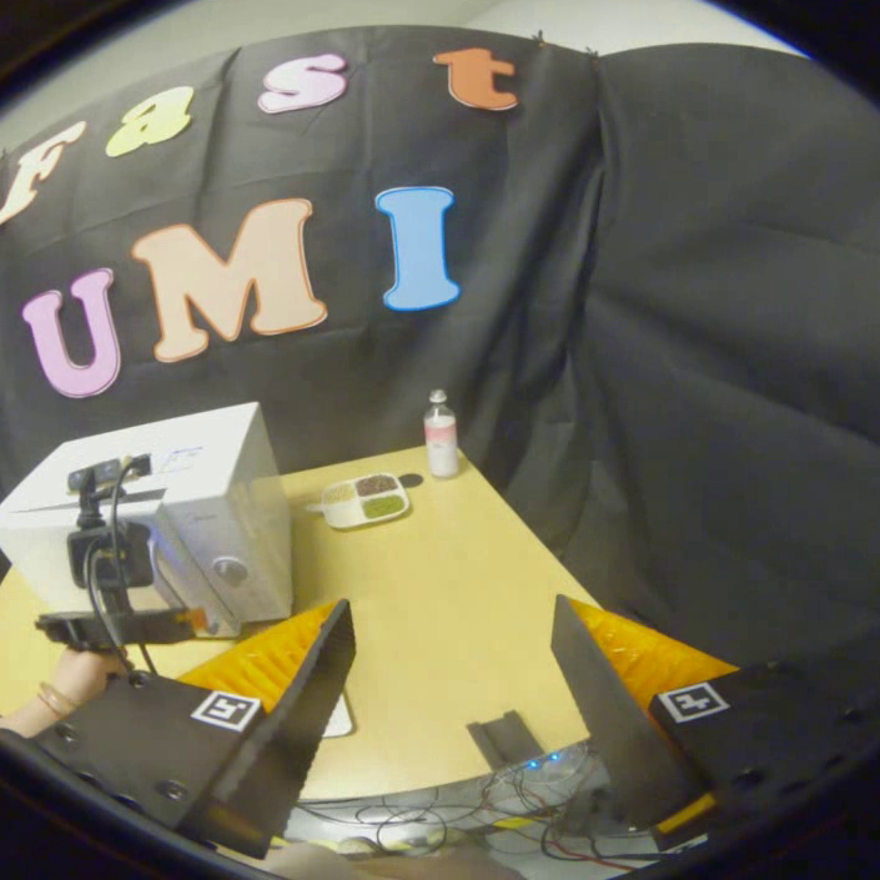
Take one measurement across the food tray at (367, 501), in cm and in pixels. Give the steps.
True size: about 15.9 cm
Edges: (322, 512), (403, 491)
Apparent size = sqrt((403 - 322)^2 + (512 - 491)^2) = 84 px
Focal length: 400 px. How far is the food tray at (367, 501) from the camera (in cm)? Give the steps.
Distance = focal length * true size / apparent size = 400 * 15.9 / 84 = 75.7 cm
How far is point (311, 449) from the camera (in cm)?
82.8
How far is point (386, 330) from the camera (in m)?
0.759
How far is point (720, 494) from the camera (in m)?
0.581
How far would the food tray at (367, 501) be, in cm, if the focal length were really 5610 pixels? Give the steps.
Distance = focal length * true size / apparent size = 5610 * 15.9 / 84 = 1061.9 cm
